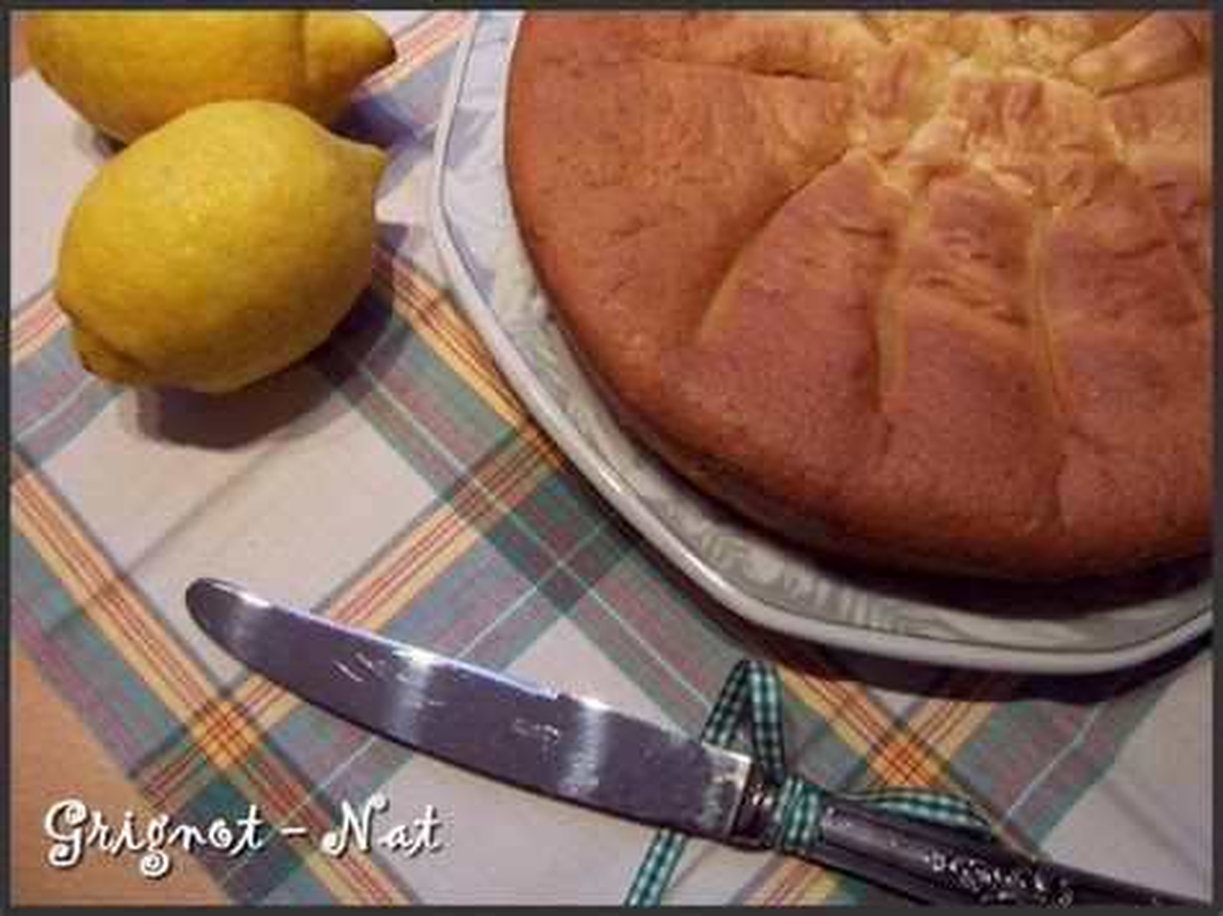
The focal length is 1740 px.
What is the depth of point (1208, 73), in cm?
40.7
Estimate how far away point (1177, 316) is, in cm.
38.3
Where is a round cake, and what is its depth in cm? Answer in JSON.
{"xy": [894, 269], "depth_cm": 38.8}
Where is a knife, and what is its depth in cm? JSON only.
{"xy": [612, 757], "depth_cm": 39.8}
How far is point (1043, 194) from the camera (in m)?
0.392
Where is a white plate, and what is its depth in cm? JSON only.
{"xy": [718, 532], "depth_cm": 39.9}
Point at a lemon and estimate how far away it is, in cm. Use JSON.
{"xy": [202, 60], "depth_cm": 41.2}
